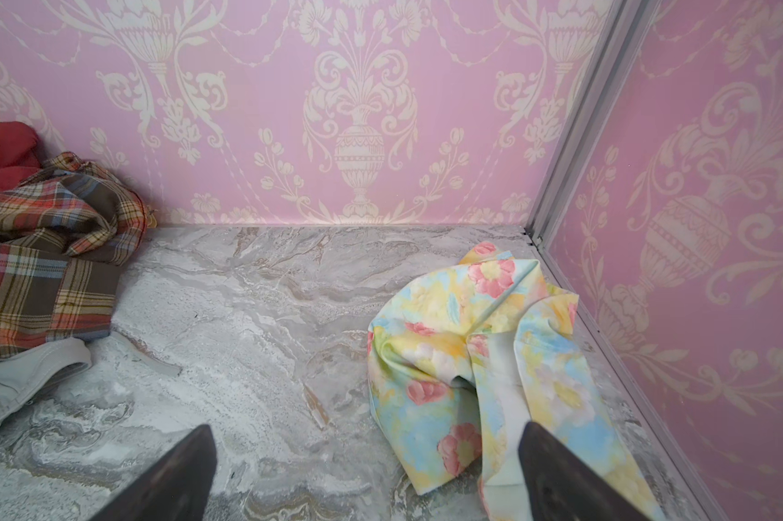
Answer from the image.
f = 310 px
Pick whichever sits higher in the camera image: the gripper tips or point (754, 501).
The gripper tips.

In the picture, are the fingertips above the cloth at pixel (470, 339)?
No.

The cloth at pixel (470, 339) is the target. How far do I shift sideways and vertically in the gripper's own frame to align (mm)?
Right by 106 millimetres and down by 108 millimetres.

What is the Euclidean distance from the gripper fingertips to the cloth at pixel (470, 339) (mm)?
230 millimetres.

